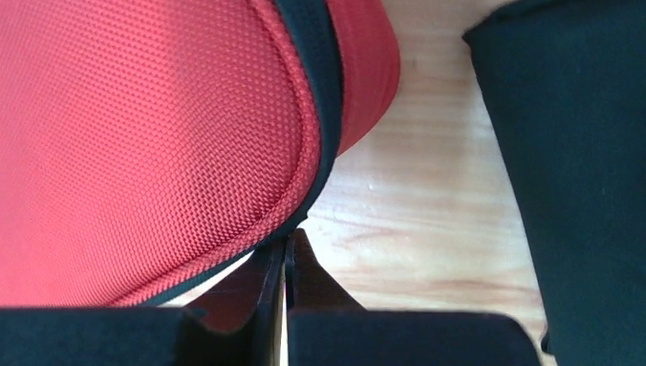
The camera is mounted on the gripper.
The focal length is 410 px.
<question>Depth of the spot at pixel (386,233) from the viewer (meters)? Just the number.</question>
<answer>0.201</answer>
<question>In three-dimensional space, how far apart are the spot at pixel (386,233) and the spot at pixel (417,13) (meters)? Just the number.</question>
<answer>0.099</answer>
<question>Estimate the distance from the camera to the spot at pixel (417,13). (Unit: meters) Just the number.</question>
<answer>0.164</answer>
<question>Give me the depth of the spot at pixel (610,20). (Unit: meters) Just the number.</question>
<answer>0.131</answer>
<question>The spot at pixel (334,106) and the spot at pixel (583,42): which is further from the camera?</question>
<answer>spot at pixel (583,42)</answer>
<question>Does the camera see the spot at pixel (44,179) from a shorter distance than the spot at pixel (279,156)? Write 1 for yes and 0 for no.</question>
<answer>0</answer>
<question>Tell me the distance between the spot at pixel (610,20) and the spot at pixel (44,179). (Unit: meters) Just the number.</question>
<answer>0.186</answer>
